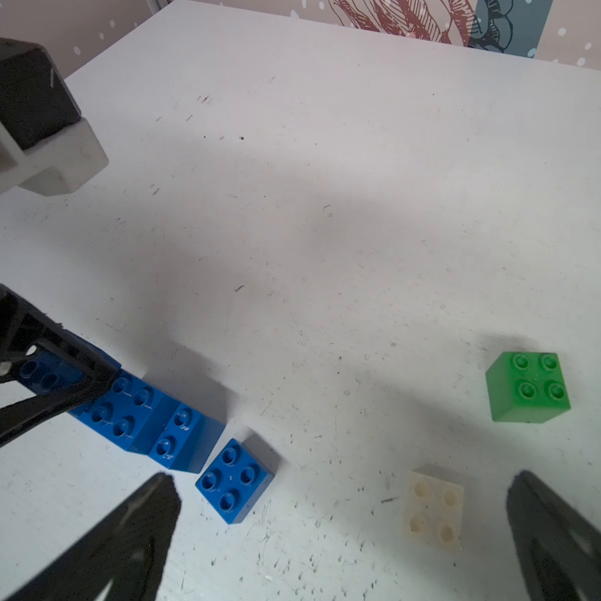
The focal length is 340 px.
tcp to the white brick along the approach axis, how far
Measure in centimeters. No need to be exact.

5cm along the approach axis.

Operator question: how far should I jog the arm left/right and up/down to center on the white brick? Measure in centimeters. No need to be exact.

Shift 5cm right and 9cm down.

